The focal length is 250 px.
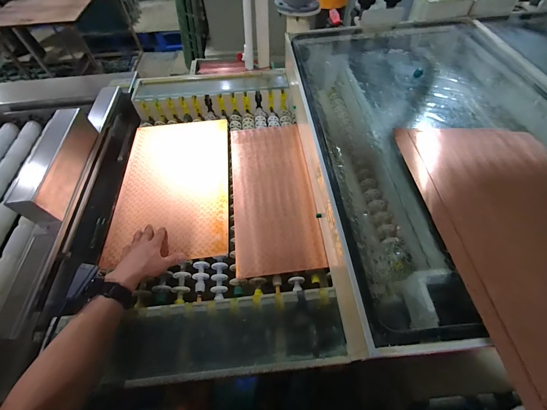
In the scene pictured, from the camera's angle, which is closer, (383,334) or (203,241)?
(383,334)

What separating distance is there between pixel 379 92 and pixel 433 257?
1.623 ft

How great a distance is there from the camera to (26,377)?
33.7 centimetres

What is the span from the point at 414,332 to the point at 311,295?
19.5 cm

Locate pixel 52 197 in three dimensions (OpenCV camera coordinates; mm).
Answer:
(-487, -16, 561)

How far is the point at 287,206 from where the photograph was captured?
0.689 m

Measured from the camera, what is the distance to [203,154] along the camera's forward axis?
812 millimetres

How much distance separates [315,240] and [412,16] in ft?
3.004

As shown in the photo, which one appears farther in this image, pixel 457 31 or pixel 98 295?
pixel 457 31

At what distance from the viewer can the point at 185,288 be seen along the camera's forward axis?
1.960 feet

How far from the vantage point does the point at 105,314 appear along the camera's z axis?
43.0 centimetres

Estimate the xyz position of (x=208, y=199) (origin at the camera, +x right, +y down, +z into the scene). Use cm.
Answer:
(-18.1, -1.5, 70.9)

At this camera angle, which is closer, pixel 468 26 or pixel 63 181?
pixel 63 181

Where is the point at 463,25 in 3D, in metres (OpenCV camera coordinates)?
(0.662, -0.623, 0.885)

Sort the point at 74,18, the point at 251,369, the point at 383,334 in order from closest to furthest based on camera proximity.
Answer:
the point at 383,334 < the point at 251,369 < the point at 74,18

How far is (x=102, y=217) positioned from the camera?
747mm

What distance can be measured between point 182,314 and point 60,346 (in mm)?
184

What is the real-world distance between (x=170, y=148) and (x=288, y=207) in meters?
0.444

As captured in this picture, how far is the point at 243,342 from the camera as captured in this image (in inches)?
20.05

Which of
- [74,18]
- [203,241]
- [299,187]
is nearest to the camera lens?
[203,241]

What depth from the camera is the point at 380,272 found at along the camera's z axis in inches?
21.46

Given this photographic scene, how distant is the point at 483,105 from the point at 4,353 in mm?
1104

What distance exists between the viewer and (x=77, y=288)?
42.7 cm
